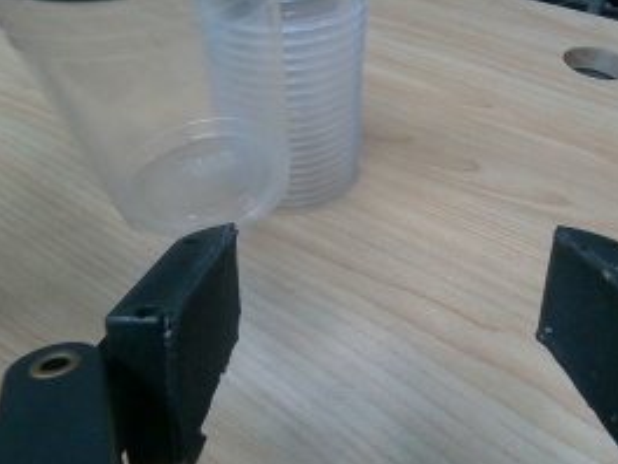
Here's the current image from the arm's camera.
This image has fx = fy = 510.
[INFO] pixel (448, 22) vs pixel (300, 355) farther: Pixel (448, 22)
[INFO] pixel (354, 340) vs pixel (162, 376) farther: Pixel (354, 340)
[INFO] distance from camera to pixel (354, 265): 22.7 cm
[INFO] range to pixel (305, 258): 23.1 cm
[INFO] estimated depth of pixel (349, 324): 20.5 cm
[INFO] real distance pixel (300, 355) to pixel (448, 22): 32.1 cm
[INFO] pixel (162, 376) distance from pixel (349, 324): 14.0 cm
